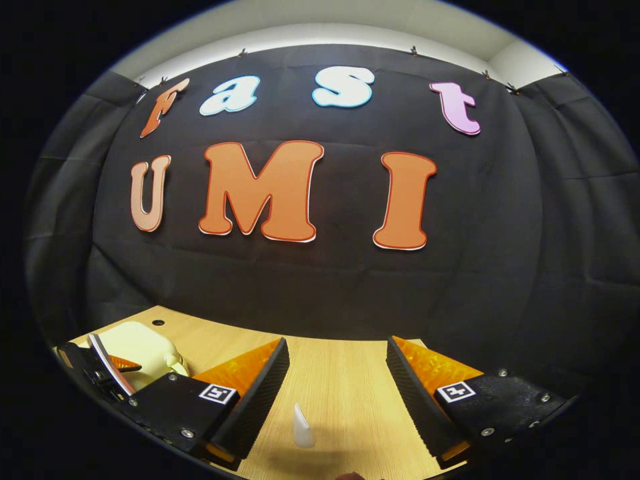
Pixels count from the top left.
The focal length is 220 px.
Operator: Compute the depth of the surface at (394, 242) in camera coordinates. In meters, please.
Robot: Approximately 0.551 m.
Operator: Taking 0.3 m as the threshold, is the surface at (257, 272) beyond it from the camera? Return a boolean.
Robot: true
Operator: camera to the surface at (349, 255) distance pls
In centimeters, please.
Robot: 56.1 cm or so.
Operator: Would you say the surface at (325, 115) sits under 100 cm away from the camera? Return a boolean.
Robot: true
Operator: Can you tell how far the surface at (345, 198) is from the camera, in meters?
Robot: Close to 0.541 m.
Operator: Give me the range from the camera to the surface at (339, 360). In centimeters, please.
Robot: Maybe 52.1 cm.
